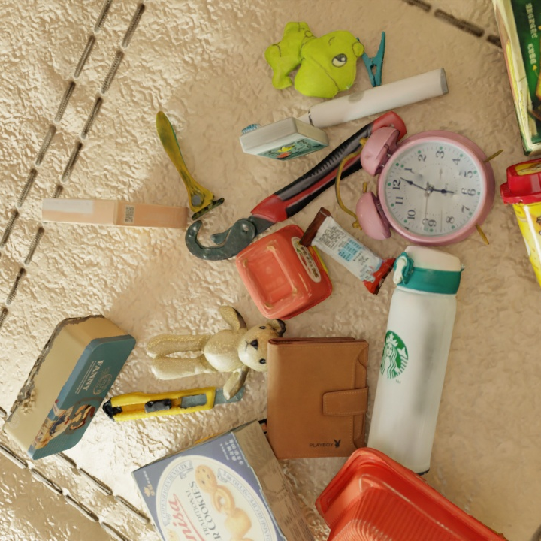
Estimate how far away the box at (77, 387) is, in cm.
80.7
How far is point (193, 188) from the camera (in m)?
0.765
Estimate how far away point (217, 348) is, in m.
0.727
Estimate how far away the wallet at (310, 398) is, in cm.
72.8
